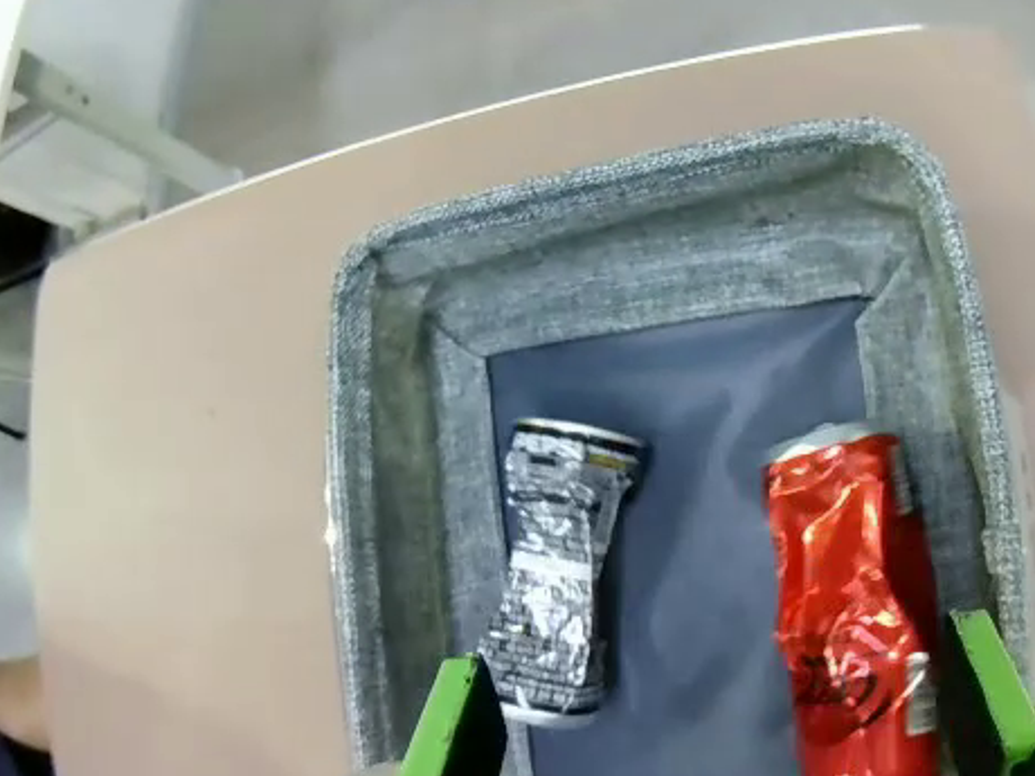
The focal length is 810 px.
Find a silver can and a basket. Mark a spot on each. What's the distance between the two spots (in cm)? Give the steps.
Silver can: at (561, 570), depth ≈ 28.7 cm
Basket: at (376, 538), depth ≈ 30.1 cm
Gap in the image plane ≈ 7.2 cm
Depth gap = 30.1 − 28.7 = 1.4 cm
Distance = √(gap in the image plane² + depth gap²) = √(7.2² + 1.4²) = 7.3 cm
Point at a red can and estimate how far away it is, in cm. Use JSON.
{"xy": [853, 615], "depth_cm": 23.4}
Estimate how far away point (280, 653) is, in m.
0.373
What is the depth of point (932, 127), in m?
0.317
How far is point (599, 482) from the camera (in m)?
0.294
